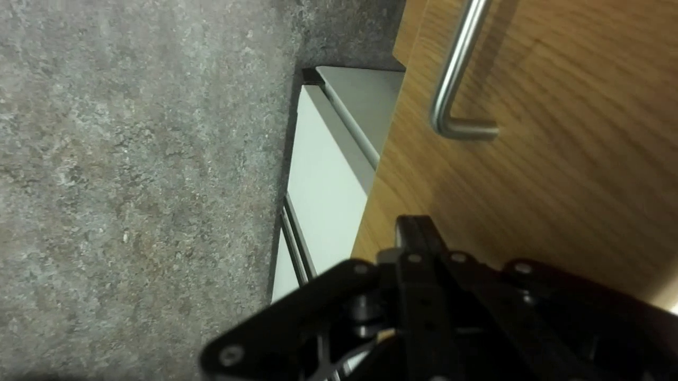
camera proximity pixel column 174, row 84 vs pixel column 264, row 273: Pixel column 174, row 84
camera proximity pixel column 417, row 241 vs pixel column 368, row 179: Pixel column 417, row 241
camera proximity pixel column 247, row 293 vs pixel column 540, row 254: Pixel column 540, row 254
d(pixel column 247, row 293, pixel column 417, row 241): 1311mm
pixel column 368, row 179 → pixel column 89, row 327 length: 1165mm
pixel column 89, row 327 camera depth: 1240mm
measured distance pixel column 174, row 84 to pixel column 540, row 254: 897mm
